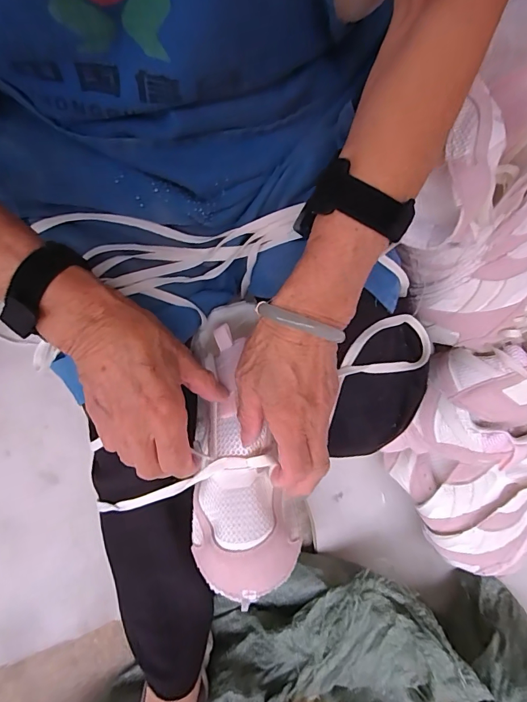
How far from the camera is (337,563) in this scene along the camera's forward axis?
628mm

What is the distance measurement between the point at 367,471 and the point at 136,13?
0.637 metres

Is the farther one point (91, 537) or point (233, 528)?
point (91, 537)

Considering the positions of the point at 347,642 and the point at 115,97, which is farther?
the point at 347,642

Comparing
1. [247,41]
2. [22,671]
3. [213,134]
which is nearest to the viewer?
[247,41]

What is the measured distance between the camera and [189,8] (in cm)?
22.3

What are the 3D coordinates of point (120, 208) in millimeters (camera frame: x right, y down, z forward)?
(-119, -119, 344)

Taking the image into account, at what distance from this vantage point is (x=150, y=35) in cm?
24.0

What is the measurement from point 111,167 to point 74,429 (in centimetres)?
52.4

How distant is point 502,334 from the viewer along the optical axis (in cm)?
43.7

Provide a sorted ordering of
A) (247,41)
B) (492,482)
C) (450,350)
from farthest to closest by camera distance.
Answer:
(492,482) → (450,350) → (247,41)

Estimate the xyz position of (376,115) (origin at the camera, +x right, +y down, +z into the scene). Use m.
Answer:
(0.066, -0.138, 0.239)

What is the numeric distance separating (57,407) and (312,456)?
578mm

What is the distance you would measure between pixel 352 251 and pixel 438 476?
42.9 centimetres

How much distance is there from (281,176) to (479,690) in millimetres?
579

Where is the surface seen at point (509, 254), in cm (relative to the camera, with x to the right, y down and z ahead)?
(24.2, -9.6, 40.9)

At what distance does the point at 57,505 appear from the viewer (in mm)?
675

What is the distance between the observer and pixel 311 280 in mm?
270

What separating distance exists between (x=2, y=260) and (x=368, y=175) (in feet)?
0.746

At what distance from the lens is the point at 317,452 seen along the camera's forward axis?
0.979 ft

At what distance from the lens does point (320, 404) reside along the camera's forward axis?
29.0 centimetres

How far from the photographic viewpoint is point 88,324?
26.6 centimetres

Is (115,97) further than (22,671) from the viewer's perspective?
No
